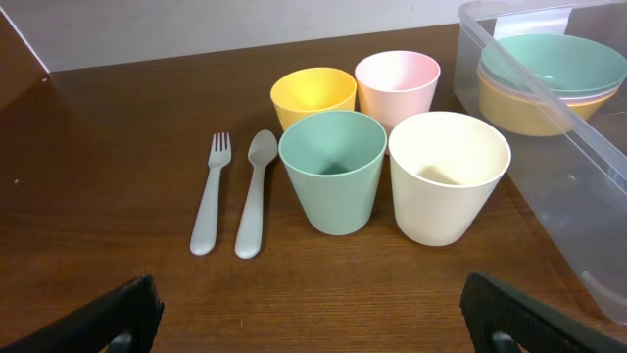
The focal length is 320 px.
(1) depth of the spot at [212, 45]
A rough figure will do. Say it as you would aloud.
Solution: Fifty-nine centimetres.
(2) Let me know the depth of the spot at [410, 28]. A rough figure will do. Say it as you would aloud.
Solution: Fifty-six centimetres.
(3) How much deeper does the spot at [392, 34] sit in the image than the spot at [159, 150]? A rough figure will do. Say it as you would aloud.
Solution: Sixteen centimetres.
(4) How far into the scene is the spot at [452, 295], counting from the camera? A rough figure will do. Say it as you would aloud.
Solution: Twenty-three centimetres.
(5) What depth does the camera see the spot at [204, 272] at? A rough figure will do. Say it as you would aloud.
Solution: Twenty-six centimetres.
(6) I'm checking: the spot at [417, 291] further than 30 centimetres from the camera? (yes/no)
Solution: No.
